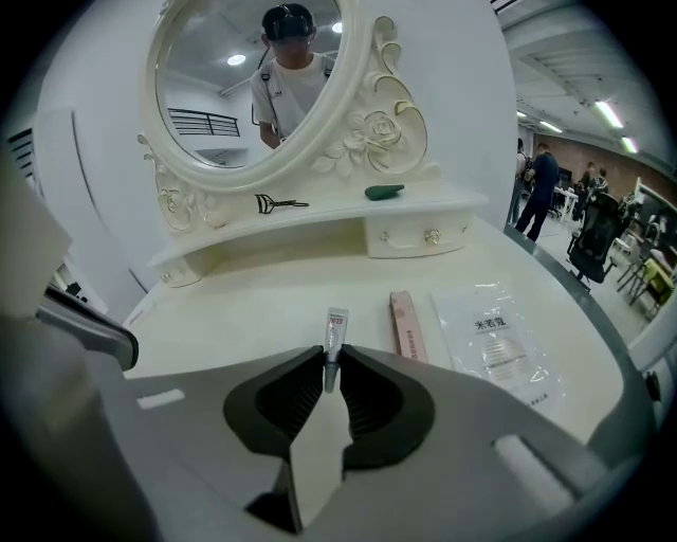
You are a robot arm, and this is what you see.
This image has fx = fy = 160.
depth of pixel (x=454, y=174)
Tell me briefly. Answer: Somewhere near 0.274 m.
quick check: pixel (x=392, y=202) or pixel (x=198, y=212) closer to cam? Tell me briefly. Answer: Should be pixel (x=392, y=202).
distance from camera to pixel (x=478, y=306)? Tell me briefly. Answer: Looks like 0.142 m.
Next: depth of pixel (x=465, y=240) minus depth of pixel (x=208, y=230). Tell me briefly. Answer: Close to -0.086 m.
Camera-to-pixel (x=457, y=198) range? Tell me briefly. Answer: About 0.171 m.
